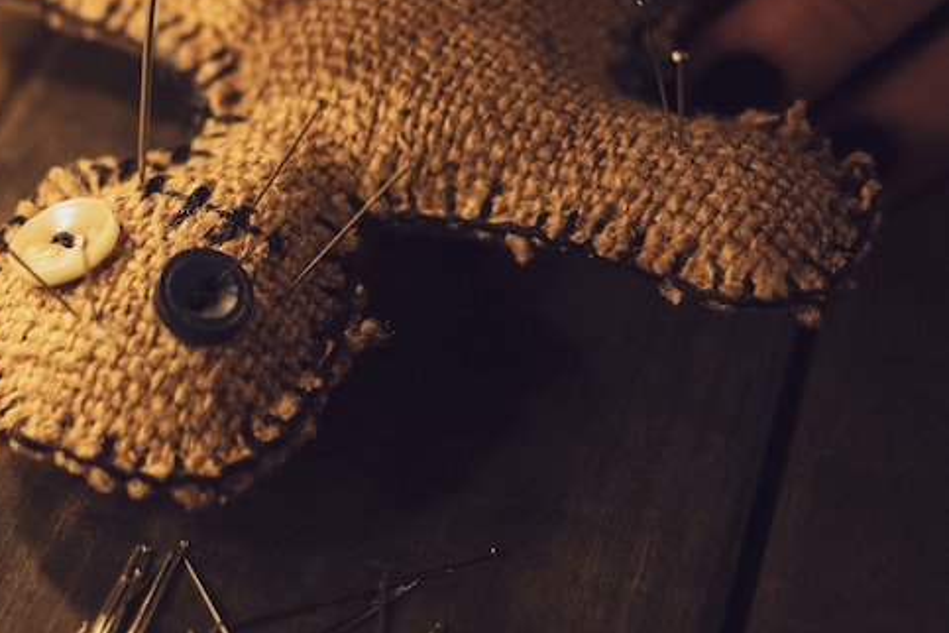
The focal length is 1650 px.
Q: Camera distance of the point at (454, 73)?
A: It's about 19.4 cm away.
Q: Camera distance of the voodoo doll at pixel (403, 138)?
A: It's about 19.2 cm away.
Q: Camera distance of the white button eye at pixel (63, 242)?
A: It's about 18.1 cm away.
Q: Camera distance of the doll's head?
A: It's about 17.6 cm away.
Q: Camera distance of the straight pin at pixel (150, 32)?
A: It's about 19.0 cm away.
